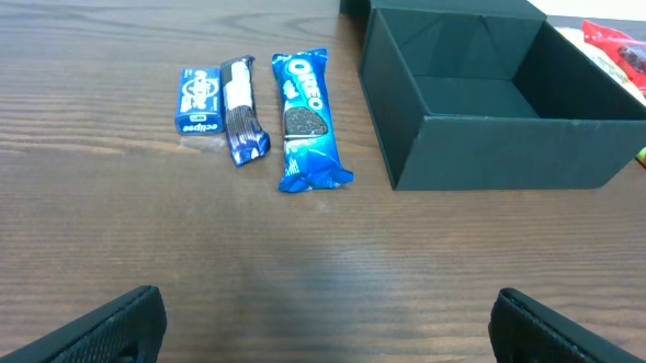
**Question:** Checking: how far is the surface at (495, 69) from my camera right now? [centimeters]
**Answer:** 42.3

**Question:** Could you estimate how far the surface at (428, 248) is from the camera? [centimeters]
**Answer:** 26.5

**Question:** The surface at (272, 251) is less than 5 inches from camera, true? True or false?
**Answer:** False.

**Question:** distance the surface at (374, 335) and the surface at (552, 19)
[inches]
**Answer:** 26.0

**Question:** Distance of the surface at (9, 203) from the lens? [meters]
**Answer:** 0.253

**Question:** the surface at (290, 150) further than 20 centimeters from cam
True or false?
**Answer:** True.

